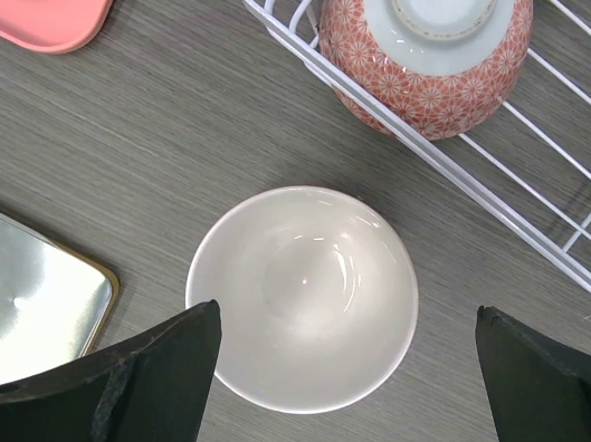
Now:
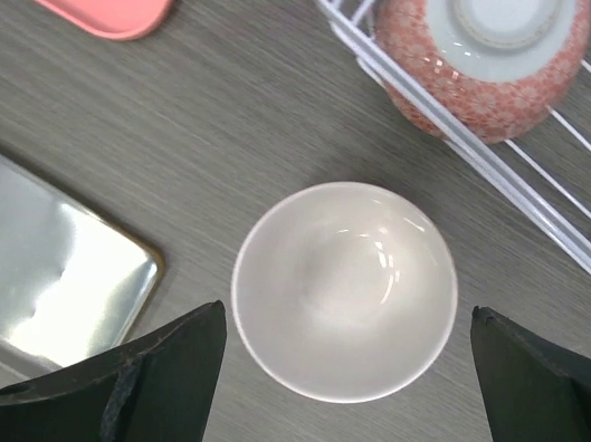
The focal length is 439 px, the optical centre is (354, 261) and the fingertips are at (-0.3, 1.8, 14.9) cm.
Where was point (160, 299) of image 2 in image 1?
[118, 319]
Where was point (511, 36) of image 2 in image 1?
[450, 28]
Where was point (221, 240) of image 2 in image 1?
[178, 254]
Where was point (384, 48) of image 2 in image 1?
[327, 48]
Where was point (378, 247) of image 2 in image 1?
[336, 250]
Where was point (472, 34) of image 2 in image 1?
[411, 28]
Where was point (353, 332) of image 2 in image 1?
[320, 339]
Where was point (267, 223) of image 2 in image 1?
[219, 233]
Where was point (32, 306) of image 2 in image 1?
out of view
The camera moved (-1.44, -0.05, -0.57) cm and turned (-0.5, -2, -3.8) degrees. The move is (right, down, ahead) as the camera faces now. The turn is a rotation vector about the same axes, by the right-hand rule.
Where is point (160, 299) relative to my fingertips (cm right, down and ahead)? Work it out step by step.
In image 1: (118, 319)
Lens distortion: small
Corrected for the turn = (118, 319) rotated by (0.5, 2, 3.8) degrees = (134, 299)
Shift in x = 134 − 160 = -26 px
Pixels from centre = 134 − 354 = -220 px
Depth = (focal length × move right − pixels from centre × move ahead) ÷ shift = (439 × (-1.44) − (-220) × (-0.57)) ÷ (-26) = (-632.16 − 125.4) ÷ (-26) = -757.56 ÷ (-26) = 29.1 cm
Right of the camera = (x − centre x) × depth ÷ focal length = (160 − 354) × 29.1 ÷ 439 = -12.9 cm
Down from the camera = (y − centre y) × depth ÷ focal length = (299 − 261) × 29.1 ÷ 439 = 2.5 cm
From the fingertips = (right, down, depth) − fingertips = (-12.9, 2.5, 29.1) − (-0.3, 1.8, 14.9) = (-12.6, 0.7, 14.2) cm
Would the fingertips close on that exact spot? no
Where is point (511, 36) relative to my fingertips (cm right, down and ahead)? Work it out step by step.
In image 1: (450, 28)
Lens distortion: small
Corrected for the turn = (450, 28) rotated by (0.5, 2, 3.8) degrees = (482, 28)
Shift in x = 482 − 511 = -29 px
Pixels from centre = 482 − 354 = 128 px
Depth = (focal length × move right − pixels from centre × move ahead) ÷ shift = (439 × (-1.44) − 128 × (-0.57)) ÷ (-29) = (-632.16 − (-72.96)) ÷ (-29) = -559.2 ÷ (-29) = 19.3 cm
Right of the camera = (x − centre x) × depth ÷ focal length = (511 − 354) × 19.3 ÷ 439 = 6.9 cm
Down from the camera = (y − centre y) × depth ÷ focal length = (36 − 261) × 19.3 ÷ 439 = -9.9 cm
From the fingertips = (right, down, depth) − fingertips = (6.9, -9.9, 19.3) − (-0.3, 1.8, 14.9) = (7.2, -11.7, 4.4) cm
Would the fingertips close on that exact spot? no
